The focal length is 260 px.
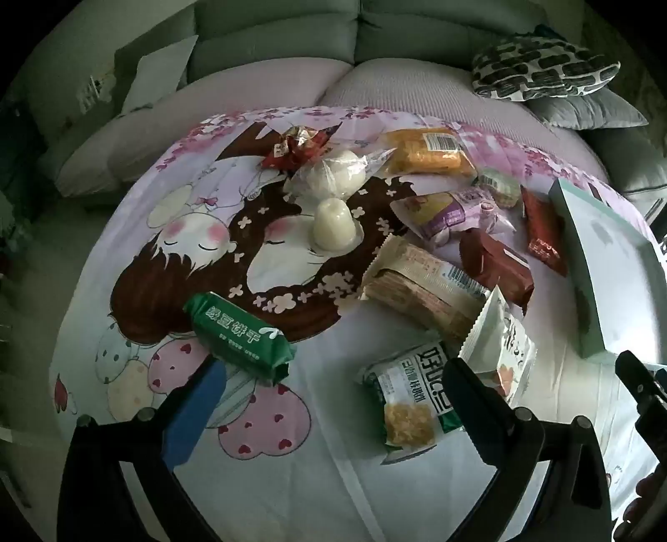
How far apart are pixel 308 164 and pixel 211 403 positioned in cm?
20.8

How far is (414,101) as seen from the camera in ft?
1.217

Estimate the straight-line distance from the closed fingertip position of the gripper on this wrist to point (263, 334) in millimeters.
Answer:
43

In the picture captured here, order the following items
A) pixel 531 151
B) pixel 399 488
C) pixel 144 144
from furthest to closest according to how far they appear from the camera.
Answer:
pixel 144 144
pixel 531 151
pixel 399 488

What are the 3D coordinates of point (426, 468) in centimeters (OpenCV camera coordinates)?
(6.2, 12.0, 12.9)

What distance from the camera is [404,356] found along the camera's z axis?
0.493 ft

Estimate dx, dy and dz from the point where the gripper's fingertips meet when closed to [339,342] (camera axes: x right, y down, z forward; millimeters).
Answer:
(5, 4, 46)

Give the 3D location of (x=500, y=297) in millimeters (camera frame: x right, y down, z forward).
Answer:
(111, 7, 143)

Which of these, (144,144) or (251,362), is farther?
(144,144)

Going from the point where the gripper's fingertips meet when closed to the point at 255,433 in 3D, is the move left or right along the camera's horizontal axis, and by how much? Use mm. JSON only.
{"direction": "left", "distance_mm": 52}

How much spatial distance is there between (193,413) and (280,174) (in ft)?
0.838

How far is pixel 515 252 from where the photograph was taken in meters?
0.173

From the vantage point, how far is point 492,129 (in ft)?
1.084

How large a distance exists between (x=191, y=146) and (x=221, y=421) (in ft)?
1.279

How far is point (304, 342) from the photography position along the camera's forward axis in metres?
0.179

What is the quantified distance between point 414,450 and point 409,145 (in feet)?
0.866

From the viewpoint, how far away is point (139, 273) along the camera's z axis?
21.0 centimetres

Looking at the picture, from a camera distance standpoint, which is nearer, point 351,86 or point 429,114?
point 429,114

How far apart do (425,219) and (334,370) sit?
0.136 metres

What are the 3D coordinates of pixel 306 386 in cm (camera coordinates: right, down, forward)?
(-1.8, 6.7, 16.3)

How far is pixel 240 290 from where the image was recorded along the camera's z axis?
0.666 ft

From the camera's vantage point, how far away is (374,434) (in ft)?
0.475

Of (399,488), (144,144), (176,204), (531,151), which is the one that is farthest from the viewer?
(144,144)

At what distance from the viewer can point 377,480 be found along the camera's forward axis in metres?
0.129

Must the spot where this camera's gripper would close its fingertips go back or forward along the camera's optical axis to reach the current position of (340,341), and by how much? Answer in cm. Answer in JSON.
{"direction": "forward", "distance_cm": 4.7}

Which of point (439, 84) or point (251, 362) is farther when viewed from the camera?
point (439, 84)

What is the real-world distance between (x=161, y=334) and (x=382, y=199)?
241 millimetres
